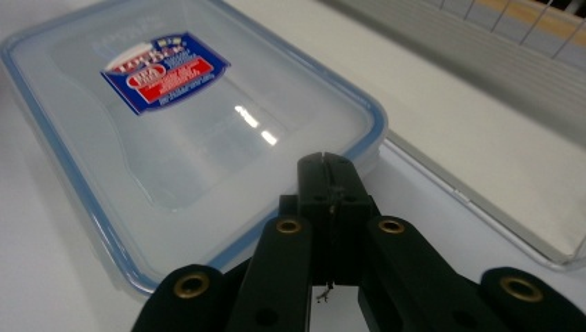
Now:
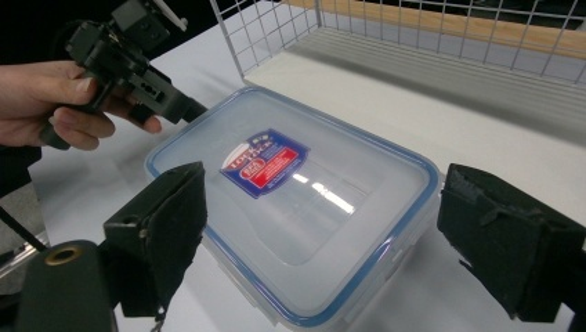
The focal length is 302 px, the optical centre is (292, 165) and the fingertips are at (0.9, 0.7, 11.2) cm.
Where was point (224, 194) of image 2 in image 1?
[97, 102]
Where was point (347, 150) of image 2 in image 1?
[278, 73]
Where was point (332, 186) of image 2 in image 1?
[246, 114]
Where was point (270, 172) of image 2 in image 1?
[169, 84]
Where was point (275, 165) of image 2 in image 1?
[179, 77]
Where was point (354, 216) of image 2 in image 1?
[264, 156]
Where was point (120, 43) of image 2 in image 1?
out of view
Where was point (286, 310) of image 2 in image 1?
[134, 270]
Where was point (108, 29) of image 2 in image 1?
out of view
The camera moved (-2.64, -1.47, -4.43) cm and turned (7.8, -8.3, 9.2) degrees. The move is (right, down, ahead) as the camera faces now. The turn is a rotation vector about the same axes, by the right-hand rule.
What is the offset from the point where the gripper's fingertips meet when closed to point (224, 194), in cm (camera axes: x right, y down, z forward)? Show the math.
In image 1: (97, 102)
Lens distortion: small
Corrected for the turn = (97, 102) rotated by (-7.8, 8.3, -9.2) degrees = (152, 173)
Parallax in x = 152 - 224 = -72 px
Pixels from centre = 152 - 292 = -140 px
Depth = (focal length * move right - pixels from centre * move ahead) / parallax = (302 * (-2.64) - (-140) * (-4.43)) / (-72) = (-797.28 - 620.2) / (-72) = -1417.48 / (-72) = 19.7 cm
Right of the camera = (x - centre x) * depth / focal length = (224 - 292) * 19.7 / 302 = -4.4 cm
Down from the camera = (y - centre y) * depth / focal length = (194 - 165) * 19.7 / 302 = 1.9 cm
From the fingertips = (right, down, depth) - fingertips = (-4.4, 1.9, 19.7) - (0.9, 0.7, 11.2) = (-5.3, 1.2, 8.5) cm
Is that point where the fingertips would close? no
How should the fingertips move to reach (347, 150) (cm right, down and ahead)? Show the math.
In image 1: (278, 73)
Lens distortion: small
Corrected for the turn = (278, 73) rotated by (-7.8, 8.3, -9.2) degrees = (311, 116)
Parallax in x = 311 - 347 = -36 px
Pixels from centre = 311 - 292 = 19 px
Depth = (focal length * move right - pixels from centre * move ahead) / parallax = (302 * (-2.64) - 19 * (-4.43)) / (-36) = (-797.28 - (-84.17)) / (-36) = -713.11 / (-36) = 19.8 cm
Right of the camera = (x - centre x) * depth / focal length = (347 - 292) * 19.8 / 302 = 3.6 cm
Down from the camera = (y - centre y) * depth / focal length = (150 - 165) * 19.8 / 302 = -1.0 cm
From the fingertips = (right, down, depth) - fingertips = (3.6, -1.0, 19.8) - (0.9, 0.7, 11.2) = (2.7, -1.7, 8.6) cm
Is that point where the fingertips would close? no
